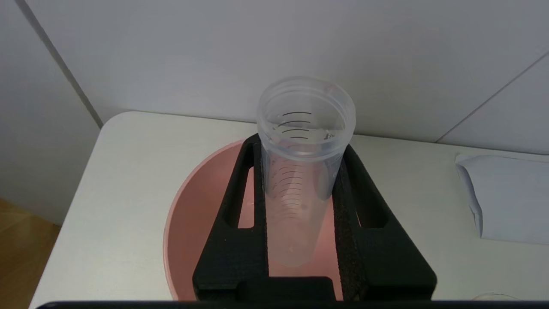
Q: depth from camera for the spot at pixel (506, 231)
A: about 29.0 cm
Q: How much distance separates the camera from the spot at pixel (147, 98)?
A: about 27.8 cm
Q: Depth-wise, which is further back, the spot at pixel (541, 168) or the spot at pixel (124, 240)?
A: the spot at pixel (541, 168)
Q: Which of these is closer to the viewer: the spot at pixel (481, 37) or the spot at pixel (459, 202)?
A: the spot at pixel (481, 37)
